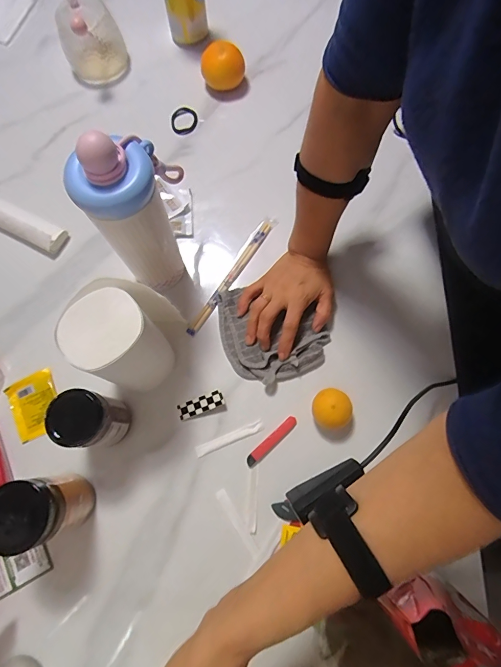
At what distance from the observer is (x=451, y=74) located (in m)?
0.200

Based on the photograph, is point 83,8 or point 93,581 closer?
point 93,581

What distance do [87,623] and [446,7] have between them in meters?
0.611

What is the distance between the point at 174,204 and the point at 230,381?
0.279 metres

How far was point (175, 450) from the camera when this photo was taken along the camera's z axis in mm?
476

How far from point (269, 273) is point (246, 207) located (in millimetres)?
126

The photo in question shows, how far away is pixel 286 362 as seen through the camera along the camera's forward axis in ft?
1.622

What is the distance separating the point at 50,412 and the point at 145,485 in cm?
15.1

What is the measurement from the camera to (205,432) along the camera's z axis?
48.2cm

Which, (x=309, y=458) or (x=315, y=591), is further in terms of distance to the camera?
(x=309, y=458)

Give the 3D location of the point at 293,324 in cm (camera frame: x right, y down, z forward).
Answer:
(5.3, -1.1, 47.5)

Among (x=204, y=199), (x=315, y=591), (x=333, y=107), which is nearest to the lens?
(x=315, y=591)

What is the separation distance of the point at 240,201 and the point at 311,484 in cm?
41.7

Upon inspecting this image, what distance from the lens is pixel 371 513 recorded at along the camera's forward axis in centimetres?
26.3

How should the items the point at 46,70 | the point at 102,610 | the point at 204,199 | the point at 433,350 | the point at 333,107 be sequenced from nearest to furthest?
the point at 333,107
the point at 102,610
the point at 433,350
the point at 204,199
the point at 46,70

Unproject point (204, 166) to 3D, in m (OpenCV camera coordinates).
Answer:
(-0.071, -0.260, 0.592)

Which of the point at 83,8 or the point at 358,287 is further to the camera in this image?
the point at 83,8

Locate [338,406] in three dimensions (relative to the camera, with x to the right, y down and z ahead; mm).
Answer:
(104, 86, 452)

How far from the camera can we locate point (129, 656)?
415mm

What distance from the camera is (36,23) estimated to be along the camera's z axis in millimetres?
687

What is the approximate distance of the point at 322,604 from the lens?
0.822ft

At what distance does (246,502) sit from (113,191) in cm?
36.9

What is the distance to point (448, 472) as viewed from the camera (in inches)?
9.91
